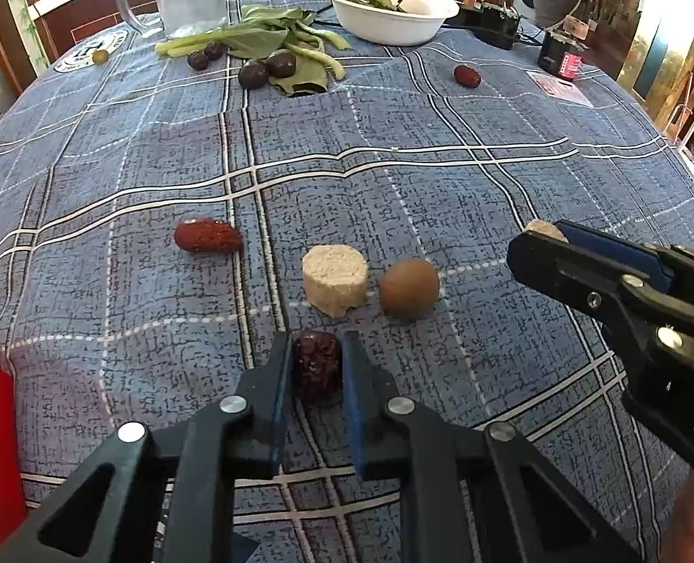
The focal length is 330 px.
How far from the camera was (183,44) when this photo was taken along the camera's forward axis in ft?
0.819

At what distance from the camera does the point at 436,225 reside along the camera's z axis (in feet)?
0.527

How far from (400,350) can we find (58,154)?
28.5 cm

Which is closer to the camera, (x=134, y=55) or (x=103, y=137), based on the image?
(x=103, y=137)

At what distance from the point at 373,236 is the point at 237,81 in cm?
18.8

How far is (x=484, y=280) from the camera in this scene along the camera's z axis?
14.9 centimetres

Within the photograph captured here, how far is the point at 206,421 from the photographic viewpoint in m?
0.069

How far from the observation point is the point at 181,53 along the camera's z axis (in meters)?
0.254

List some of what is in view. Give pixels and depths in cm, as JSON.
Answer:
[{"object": "white bowl", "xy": [388, 16], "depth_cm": 23.1}, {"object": "dark wrinkled date", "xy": [316, 366], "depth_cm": 11.1}, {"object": "red date", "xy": [207, 235], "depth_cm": 13.8}, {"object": "brown round fruit", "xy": [410, 287], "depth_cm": 12.7}, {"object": "bench", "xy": [425, 129], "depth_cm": 20.2}]

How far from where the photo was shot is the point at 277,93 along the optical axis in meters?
0.214

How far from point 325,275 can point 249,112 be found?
0.478 feet

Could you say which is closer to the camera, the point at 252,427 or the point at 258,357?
the point at 252,427

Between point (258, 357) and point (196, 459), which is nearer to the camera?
point (196, 459)

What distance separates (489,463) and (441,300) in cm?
8.6

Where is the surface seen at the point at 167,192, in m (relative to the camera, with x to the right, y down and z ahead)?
(-0.099, -0.049, 0.160)

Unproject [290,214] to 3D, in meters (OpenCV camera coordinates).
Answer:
(-0.027, -0.033, 0.158)

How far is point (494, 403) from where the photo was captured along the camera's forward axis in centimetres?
12.1

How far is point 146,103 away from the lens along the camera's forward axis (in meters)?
0.207
